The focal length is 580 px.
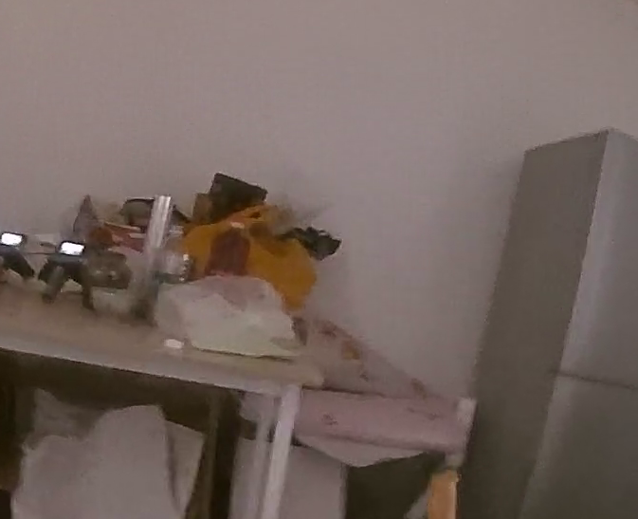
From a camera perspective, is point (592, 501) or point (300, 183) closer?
point (592, 501)

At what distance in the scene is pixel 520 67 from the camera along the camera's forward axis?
8.014ft

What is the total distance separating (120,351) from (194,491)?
77.7cm

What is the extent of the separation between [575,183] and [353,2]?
1.191 meters

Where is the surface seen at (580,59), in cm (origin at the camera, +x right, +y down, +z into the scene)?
(117.2, -102.3, 249.3)

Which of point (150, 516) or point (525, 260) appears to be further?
point (525, 260)

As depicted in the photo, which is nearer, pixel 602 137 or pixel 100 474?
pixel 100 474

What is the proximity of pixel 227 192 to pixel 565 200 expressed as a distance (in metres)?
1.194

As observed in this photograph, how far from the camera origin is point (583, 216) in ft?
6.195

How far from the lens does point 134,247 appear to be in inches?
72.41

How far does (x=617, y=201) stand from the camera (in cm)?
184.6

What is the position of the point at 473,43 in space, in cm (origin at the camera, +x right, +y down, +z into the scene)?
(62.7, -98.7, 241.3)

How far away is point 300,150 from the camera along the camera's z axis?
2.276m

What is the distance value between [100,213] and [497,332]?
5.207 ft

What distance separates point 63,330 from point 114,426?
1.833 ft

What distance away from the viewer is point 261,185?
2245 mm

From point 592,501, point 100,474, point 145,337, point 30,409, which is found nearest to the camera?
point 145,337

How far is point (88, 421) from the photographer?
1505 millimetres

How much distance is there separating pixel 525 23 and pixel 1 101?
7.451ft

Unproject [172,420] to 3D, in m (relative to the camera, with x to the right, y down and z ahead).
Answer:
(-0.446, 0.454, 1.653)

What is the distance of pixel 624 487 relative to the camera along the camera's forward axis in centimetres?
186.9

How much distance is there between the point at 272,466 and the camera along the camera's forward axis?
1.037 m

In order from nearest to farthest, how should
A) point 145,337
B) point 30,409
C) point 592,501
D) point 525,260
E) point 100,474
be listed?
point 145,337
point 100,474
point 30,409
point 592,501
point 525,260
